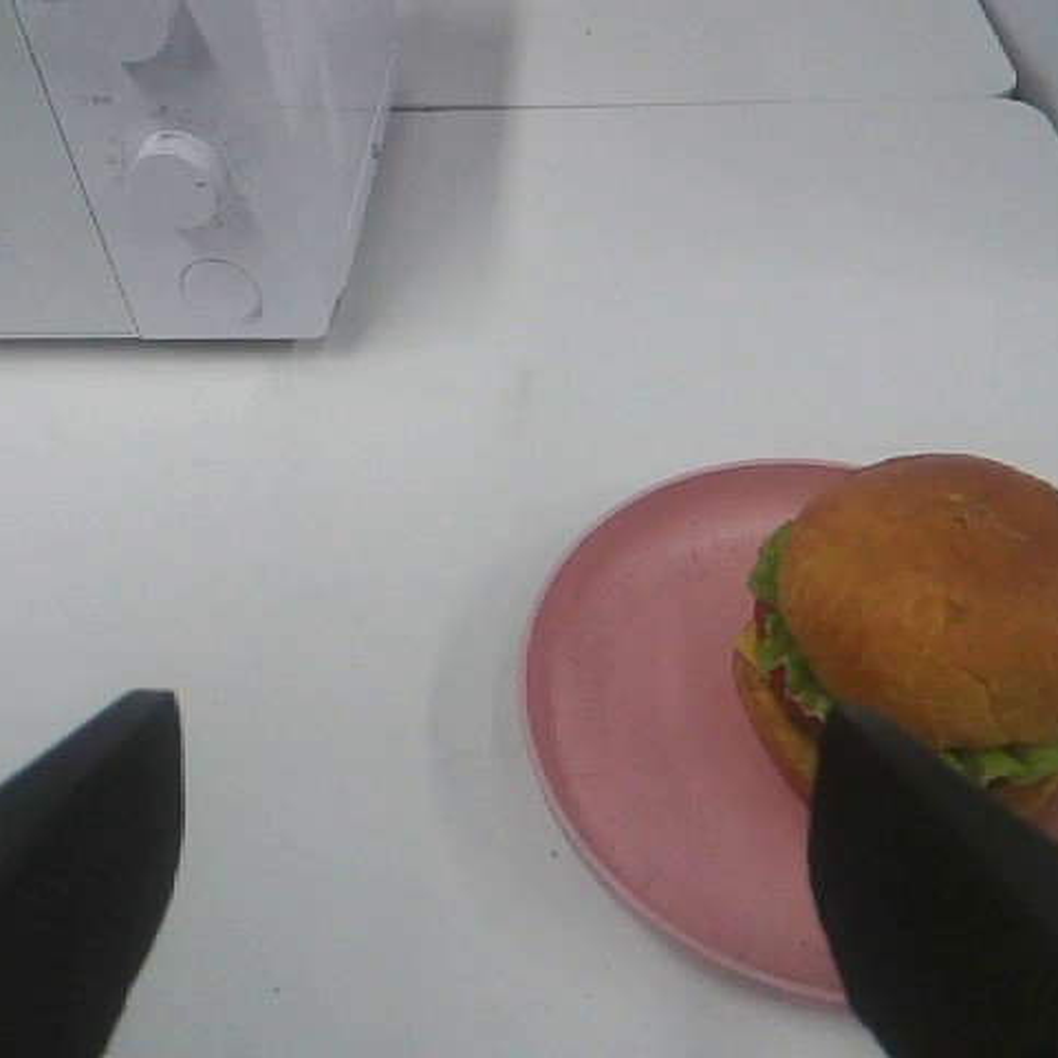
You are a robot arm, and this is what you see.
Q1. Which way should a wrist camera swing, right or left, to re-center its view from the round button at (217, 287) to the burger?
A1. right

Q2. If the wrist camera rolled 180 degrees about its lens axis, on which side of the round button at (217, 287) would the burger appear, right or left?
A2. left

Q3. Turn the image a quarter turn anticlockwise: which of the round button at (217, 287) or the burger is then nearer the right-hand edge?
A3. the burger

